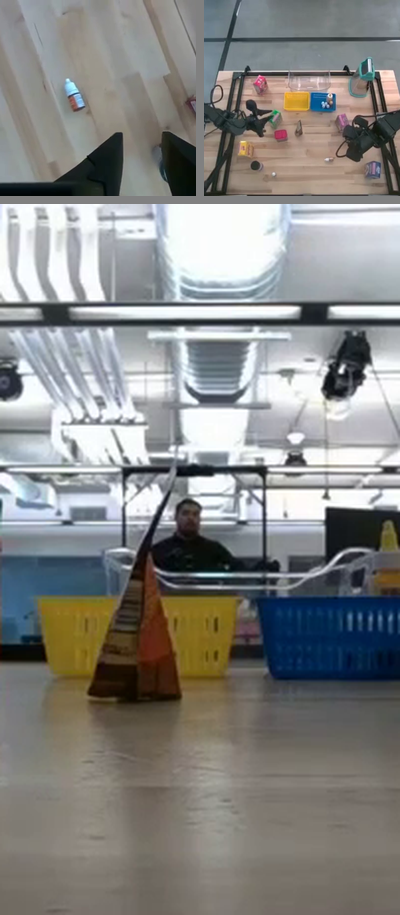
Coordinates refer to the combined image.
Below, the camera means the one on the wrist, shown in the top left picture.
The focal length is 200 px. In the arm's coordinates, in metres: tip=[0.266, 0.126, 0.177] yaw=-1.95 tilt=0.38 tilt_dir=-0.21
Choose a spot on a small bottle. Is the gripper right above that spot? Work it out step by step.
Small bottle: at (74, 94)
Spot straight below the gripper: (143, 124)
Offset right in the image ≈ -0.098 m
Offset up in the image ≈ 0.043 m
Image right, in the arm's axes = (cos(yaw), sin(yaw)) = (cos(-1.95), sin(-1.95)) = (-0.370, -0.929)
Image up, in the arm's axes = (-sin(yaw), cos(yaw)) = (0.929, -0.370)
Move = offset right × image right + offset up × image up = -0.098 × (-0.370, -0.929) + 0.043 × (0.929, -0.370) = (0.076, 0.075) m
Goal = tip + move = (0.266, 0.126) + (0.076, 0.075) = (0.342, 0.201) m
Distance to move = √(0.076² + 0.075²) = 0.107 m
Lined up (within 0.02 m)? 0.107 ≥ 0.02, so no
